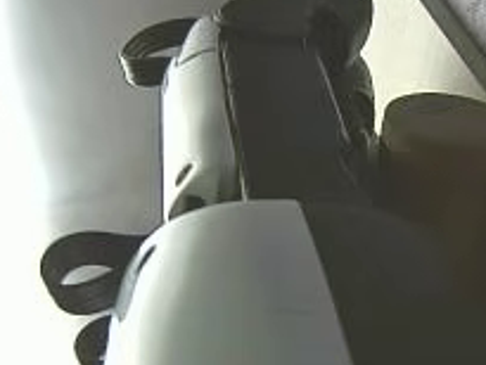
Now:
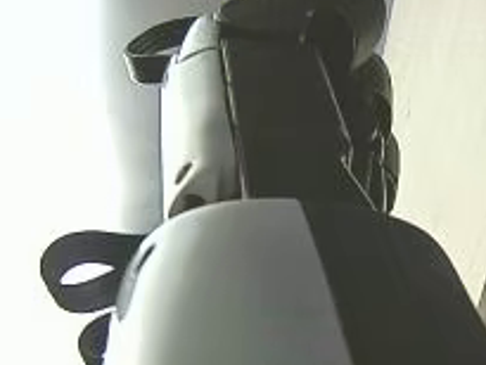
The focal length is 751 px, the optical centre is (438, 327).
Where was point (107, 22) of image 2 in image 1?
[13, 4]
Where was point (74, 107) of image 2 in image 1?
out of view
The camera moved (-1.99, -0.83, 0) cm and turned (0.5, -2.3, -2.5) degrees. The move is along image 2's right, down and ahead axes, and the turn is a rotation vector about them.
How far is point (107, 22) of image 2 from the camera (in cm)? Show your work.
Match in image 1: (13, 4)
Lens distortion: too large to triangulate
Estimated depth ~ 33.7 cm
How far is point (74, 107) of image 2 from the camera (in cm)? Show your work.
Match in image 1: out of view, so can't triangulate
Estimated depth ~ 36.2 cm
